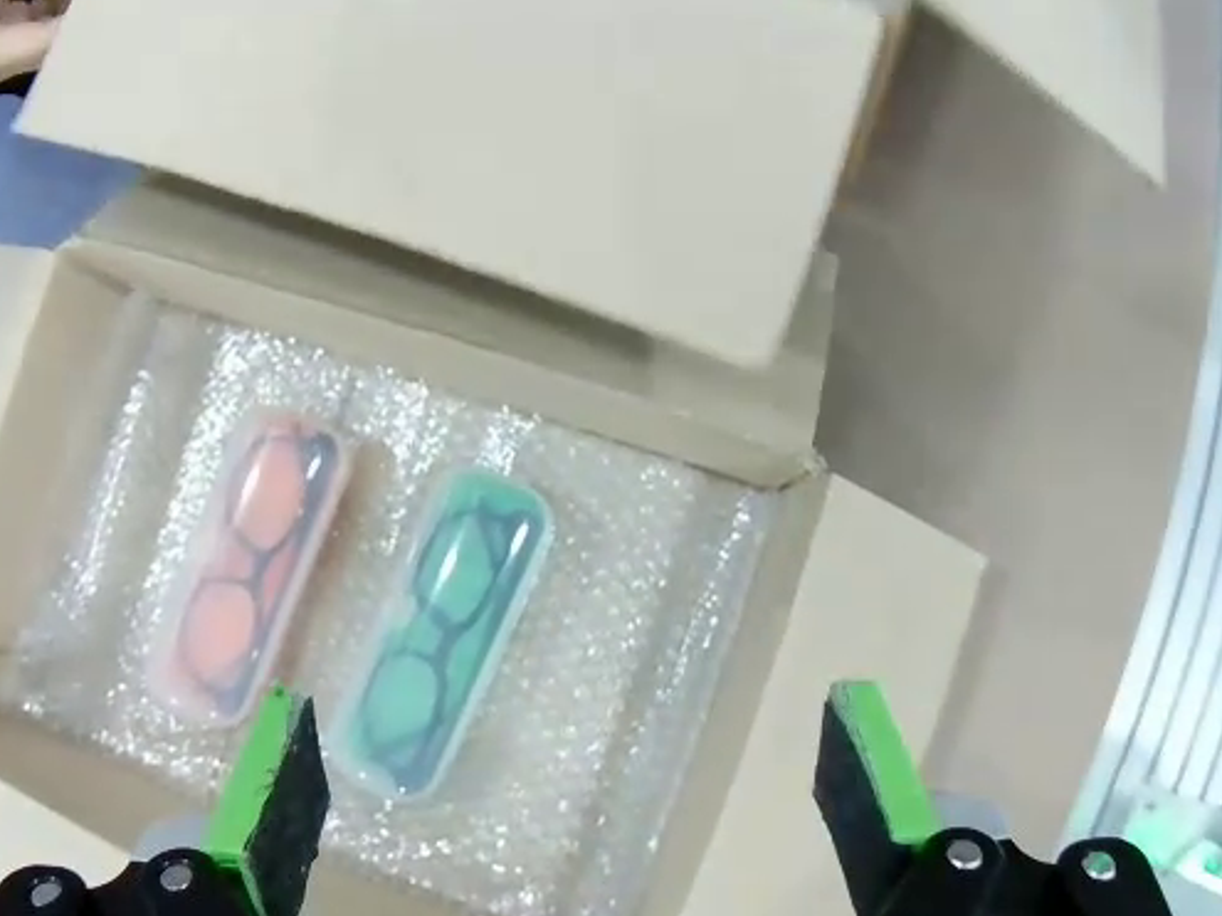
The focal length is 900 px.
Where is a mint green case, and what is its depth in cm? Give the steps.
Position in the image: (462, 591)
Endpoints: (378, 790), (507, 480)
Size in pixels = √((507 − 378)² + (790 − 480)²) = 336 px
True size ≈ 15.9 cm
Depth = focal length × true size / size in pixels = 900 × 15.9 / 336 = 42.6 cm
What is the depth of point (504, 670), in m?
0.419
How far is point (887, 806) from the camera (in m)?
0.104
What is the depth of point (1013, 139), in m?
0.429
